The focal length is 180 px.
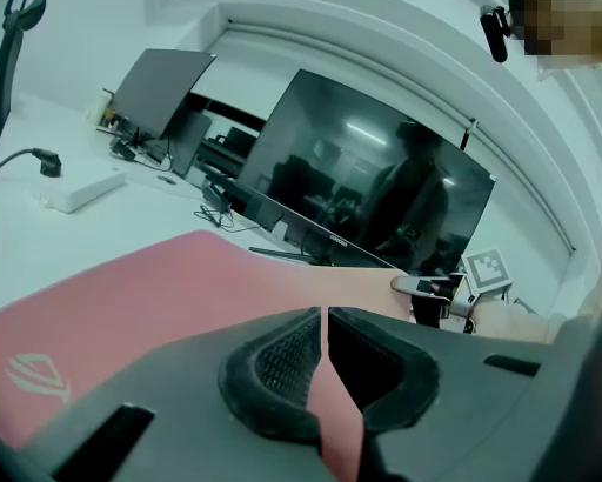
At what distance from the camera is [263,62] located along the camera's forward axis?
0.74 metres

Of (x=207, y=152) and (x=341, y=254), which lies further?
(x=207, y=152)

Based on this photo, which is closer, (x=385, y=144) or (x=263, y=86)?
(x=385, y=144)

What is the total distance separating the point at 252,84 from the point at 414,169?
1010 mm

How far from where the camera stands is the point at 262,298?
10.23 inches

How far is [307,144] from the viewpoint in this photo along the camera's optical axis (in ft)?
1.27

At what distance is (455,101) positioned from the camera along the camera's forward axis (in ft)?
1.83

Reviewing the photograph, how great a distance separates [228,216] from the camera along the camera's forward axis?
20.50 inches

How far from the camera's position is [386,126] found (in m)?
0.34

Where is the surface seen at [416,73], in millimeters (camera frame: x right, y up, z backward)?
(581, 862, -558)

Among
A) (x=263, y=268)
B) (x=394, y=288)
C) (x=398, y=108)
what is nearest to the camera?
(x=394, y=288)

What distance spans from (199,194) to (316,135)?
44.1cm

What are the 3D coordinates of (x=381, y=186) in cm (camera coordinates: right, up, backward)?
(18.5, 12.5, -37.0)

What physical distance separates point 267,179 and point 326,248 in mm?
275

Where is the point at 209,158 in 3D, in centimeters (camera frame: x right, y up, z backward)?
(-55.0, 47.4, -93.6)

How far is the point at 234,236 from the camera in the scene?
41.6 centimetres

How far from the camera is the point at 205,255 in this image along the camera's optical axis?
28.2 cm

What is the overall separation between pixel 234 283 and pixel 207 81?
128.8 cm

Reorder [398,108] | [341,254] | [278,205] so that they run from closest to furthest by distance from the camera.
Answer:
[278,205], [341,254], [398,108]

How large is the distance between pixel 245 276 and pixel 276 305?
0.233 ft

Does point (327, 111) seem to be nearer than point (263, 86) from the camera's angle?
Yes

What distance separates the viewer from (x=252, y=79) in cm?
77.2

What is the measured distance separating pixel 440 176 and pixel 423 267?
231 millimetres
